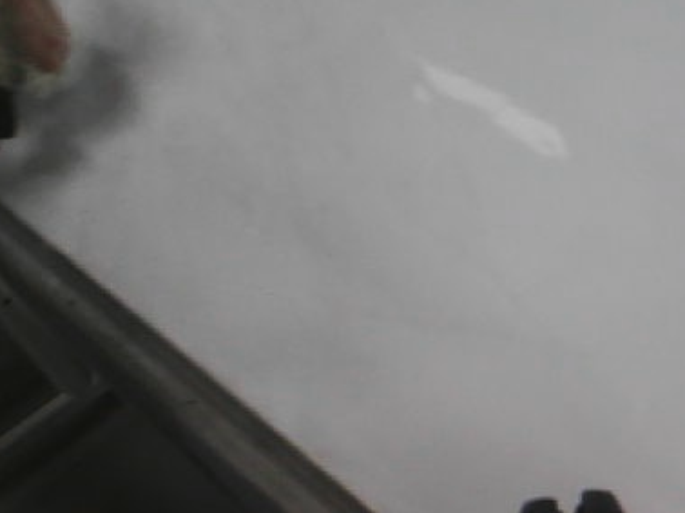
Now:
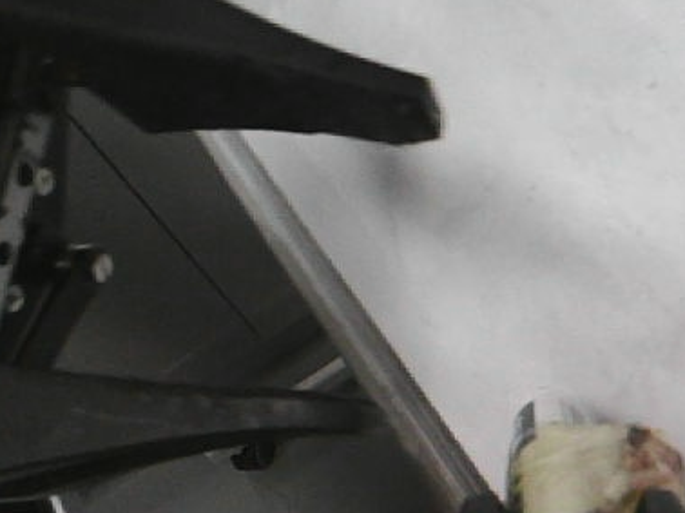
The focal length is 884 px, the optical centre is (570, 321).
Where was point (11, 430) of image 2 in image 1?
out of view
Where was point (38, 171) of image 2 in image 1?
moved
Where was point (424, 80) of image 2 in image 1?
moved
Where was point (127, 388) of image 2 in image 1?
moved
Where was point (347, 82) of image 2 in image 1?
moved
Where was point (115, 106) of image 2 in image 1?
moved
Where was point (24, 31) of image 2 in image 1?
out of view
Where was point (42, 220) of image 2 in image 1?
moved
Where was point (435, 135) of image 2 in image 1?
moved
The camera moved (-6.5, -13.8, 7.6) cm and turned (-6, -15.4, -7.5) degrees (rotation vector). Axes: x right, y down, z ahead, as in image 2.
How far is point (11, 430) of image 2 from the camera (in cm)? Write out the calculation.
Match in image 1: out of view, so can't triangulate
Estimated depth ≈ 14.4 cm
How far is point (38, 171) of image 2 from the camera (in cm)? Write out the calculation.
Match in image 1: it moved, so can't triangulate
Estimated depth ≈ 16.8 cm
